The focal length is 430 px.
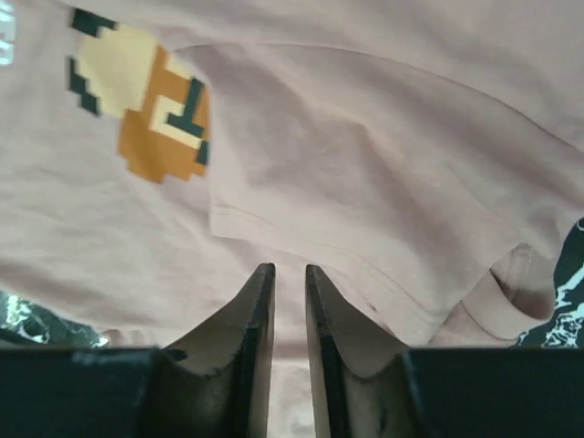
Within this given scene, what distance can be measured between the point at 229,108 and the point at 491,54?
0.122m

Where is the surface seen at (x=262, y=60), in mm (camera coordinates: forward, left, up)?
(201, 14, 74)

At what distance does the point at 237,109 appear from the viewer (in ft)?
0.666

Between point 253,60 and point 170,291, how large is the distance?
0.161 meters

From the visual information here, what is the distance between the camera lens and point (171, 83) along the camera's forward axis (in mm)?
219

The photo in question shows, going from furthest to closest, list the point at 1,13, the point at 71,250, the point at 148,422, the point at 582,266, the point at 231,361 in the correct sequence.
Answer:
the point at 71,250, the point at 582,266, the point at 1,13, the point at 231,361, the point at 148,422

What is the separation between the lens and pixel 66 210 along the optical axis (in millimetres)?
266

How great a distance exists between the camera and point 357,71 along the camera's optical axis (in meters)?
0.201

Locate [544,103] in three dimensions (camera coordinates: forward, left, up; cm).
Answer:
(20.0, -11.8, 5.4)

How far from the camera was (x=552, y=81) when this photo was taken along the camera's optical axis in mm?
195

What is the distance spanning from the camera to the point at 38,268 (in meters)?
0.292

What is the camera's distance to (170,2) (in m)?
0.200

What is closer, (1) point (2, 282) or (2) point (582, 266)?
(2) point (582, 266)

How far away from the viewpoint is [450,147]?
0.197 m

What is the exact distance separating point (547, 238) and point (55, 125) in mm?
257

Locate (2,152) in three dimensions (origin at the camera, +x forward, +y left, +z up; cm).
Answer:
(25.3, 17.1, 3.9)

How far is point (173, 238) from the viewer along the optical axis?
0.869 ft

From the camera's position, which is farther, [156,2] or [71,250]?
[71,250]

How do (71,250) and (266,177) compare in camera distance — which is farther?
(71,250)

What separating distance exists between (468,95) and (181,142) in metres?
0.147

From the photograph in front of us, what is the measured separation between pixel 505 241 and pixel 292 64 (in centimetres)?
14.2

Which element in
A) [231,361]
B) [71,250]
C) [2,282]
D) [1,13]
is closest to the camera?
[231,361]

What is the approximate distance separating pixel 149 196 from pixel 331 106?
119 mm
